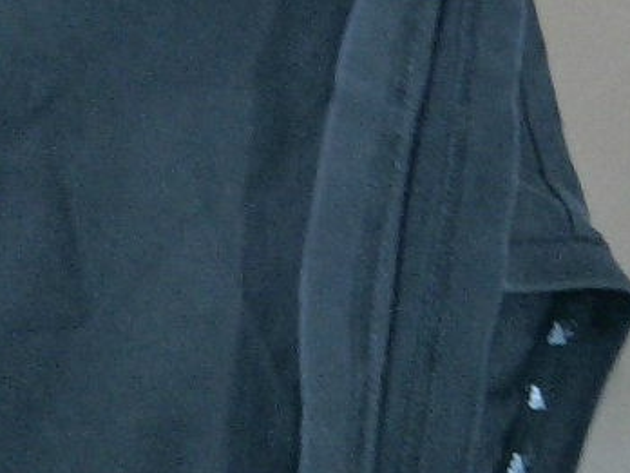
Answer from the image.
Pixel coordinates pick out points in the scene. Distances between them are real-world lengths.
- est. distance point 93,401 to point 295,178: 79 mm.
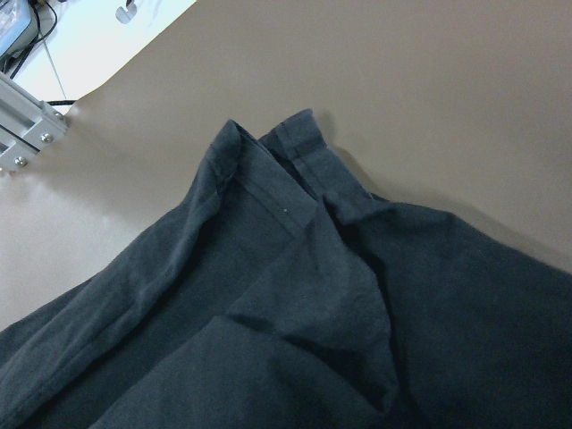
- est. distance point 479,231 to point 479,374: 58 mm.
